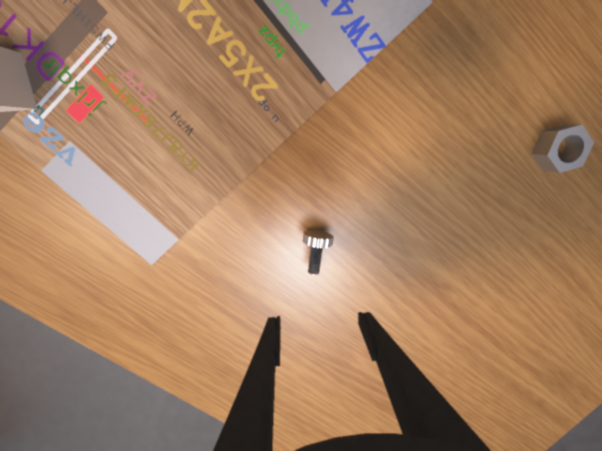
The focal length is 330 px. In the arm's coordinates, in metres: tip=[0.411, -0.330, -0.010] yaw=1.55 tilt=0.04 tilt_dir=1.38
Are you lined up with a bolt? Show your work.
Bolt: pixel (317, 244)
Going straight down, the gripper lands at: (304, 260)
Error right in the image ≈ 0.007 m
Error up in the image ≈ 0.017 m
Image right, in the arm's axes = (cos(yaw), sin(yaw)) = (cos(1.55), sin(1.55)) = (0.021, 1.000)
Image up, in the arm's axes = (-sin(yaw), cos(yaw)) = (-1.000, 0.021)
Move = error right × image right + error up × image up = 0.007 × (0.021, 1.000) + 0.017 × (-1.000, 0.021) = (-0.017, 0.007) m
New position = tip + move = (0.411, -0.330) + (-0.017, 0.007) = (0.394, -0.323) m
Length of the move = √((-0.017)² + 0.007²) = 0.018 m
Lined up (within 0.02 m)? 0.018 < 0.02, so yes
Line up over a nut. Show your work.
Nut: pixel (571, 151)
Going straight down, the gripper lands at: (304, 260)
Error right in the image ≈ 0.172 m
Error up in the image ≈ 0.065 m
Image right, in the arm's axes = (cos(yaw), sin(yaw)) = (cos(1.55), sin(1.55)) = (0.021, 1.000)
Image up, in the arm's axes = (-sin(yaw), cos(yaw)) = (-1.000, 0.021)
Move = error right × image right + error up × image up = 0.172 × (0.021, 1.000) + 0.065 × (-1.000, 0.021) = (-0.061, 0.173) m
New position = tip + move = (0.411, -0.330) + (-0.061, 0.173) = (0.350, -0.157) m
Length of the move = √((-0.061)² + 0.173²) = 0.183 m
Lined up before the move (within 0.02 m)? 0.183 ≥ 0.02, so no
